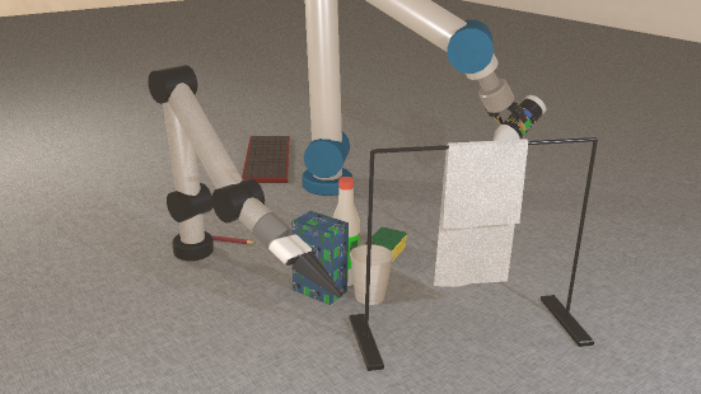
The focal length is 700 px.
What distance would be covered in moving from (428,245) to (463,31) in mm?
504

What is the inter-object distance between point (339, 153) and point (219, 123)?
73.4 cm

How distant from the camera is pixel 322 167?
6.144 ft

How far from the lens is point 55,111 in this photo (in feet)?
8.278

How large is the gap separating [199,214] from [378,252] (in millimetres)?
410

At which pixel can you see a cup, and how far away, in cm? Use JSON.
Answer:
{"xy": [377, 272], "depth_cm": 137.5}

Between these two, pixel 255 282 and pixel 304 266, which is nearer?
pixel 304 266

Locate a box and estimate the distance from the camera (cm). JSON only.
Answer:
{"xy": [327, 249], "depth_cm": 136.4}

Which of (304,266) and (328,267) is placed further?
(328,267)

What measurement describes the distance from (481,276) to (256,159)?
3.204 feet

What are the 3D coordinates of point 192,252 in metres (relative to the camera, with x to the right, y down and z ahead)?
(-0.348, 0.122, 1.548)

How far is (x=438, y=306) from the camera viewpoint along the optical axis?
141.5cm

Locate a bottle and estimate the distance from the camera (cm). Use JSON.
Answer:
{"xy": [512, 125], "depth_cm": 177.0}

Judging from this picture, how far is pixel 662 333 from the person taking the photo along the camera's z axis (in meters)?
1.347

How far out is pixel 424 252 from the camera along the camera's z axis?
1620 mm

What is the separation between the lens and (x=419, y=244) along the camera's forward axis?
65.07 inches

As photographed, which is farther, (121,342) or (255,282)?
(255,282)

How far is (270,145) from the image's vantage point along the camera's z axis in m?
2.194

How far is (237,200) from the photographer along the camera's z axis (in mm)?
1316

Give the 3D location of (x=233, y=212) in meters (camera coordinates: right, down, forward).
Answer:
(-0.220, 0.030, 1.314)

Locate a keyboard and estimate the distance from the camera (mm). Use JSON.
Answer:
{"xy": [267, 159], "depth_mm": 2088}
